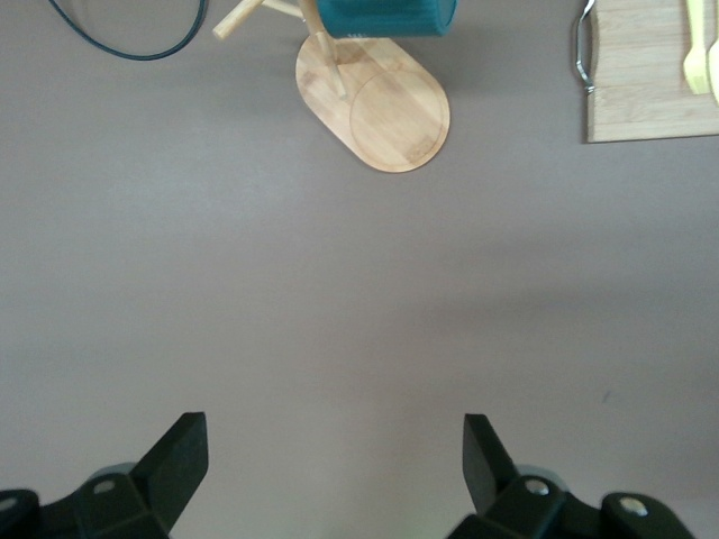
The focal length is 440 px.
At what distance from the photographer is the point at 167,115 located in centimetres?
57.5

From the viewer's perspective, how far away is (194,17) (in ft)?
1.824

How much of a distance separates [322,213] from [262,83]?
18.7 centimetres

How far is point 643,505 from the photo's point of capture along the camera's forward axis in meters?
0.095

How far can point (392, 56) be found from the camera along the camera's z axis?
551mm

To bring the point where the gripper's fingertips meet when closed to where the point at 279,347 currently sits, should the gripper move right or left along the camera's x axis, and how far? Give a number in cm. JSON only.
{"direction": "left", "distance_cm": 10.9}

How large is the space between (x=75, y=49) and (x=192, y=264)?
314 millimetres

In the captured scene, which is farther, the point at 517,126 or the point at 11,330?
the point at 11,330

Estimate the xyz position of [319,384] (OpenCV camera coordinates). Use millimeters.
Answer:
(-63, 159, 630)

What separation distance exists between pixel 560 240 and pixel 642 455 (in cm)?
34.9

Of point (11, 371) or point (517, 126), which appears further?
point (11, 371)

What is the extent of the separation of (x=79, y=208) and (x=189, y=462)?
59.0 cm

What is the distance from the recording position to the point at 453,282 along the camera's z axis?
1.982ft

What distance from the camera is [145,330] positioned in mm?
621

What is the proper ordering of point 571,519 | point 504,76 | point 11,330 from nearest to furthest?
point 571,519
point 504,76
point 11,330

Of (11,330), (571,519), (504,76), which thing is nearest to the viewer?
(571,519)

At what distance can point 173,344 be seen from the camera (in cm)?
62.3

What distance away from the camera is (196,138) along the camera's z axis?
0.579m

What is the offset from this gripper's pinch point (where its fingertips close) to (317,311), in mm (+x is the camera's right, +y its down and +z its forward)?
(-54, -10, 449)

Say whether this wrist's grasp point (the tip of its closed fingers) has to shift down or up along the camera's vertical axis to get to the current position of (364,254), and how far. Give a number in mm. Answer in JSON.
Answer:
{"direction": "up", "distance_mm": 90}

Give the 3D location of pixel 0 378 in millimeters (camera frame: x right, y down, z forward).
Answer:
(-533, 154, 635)

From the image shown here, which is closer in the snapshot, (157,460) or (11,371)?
(157,460)

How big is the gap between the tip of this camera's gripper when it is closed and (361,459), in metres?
0.528

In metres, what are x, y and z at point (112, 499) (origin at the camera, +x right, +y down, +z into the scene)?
(-0.058, 0.052, 0.100)

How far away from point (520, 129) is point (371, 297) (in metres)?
0.299

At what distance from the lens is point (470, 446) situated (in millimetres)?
148

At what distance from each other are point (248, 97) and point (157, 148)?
0.142m
